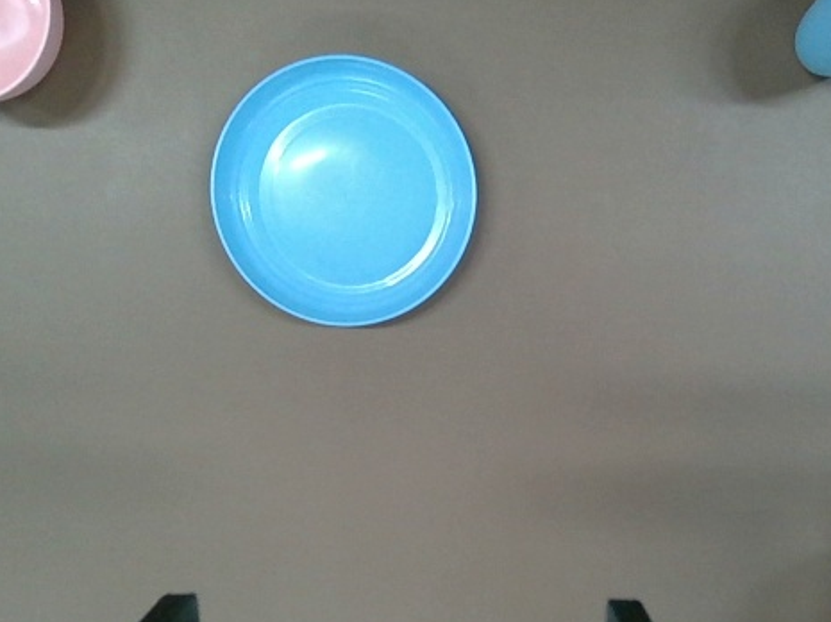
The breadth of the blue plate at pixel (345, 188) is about 8.0 inches.
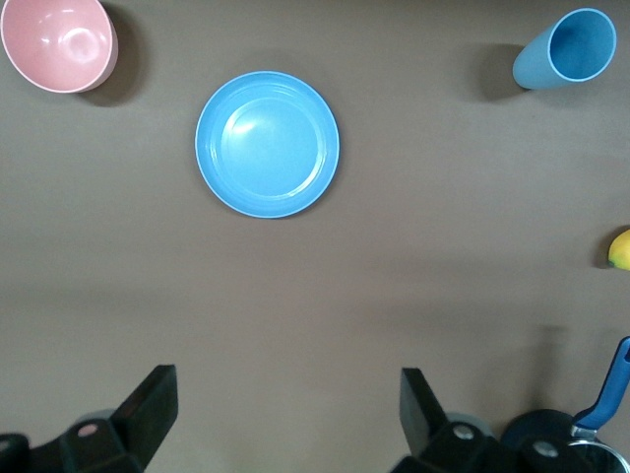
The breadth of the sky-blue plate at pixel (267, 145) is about 8.0 inches.
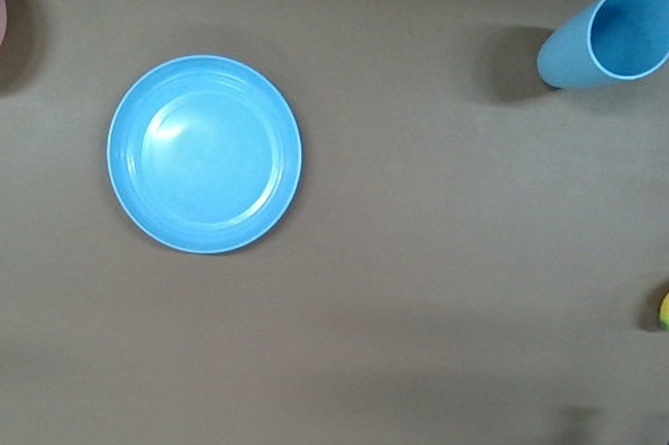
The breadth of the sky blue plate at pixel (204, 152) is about 7.9 inches.
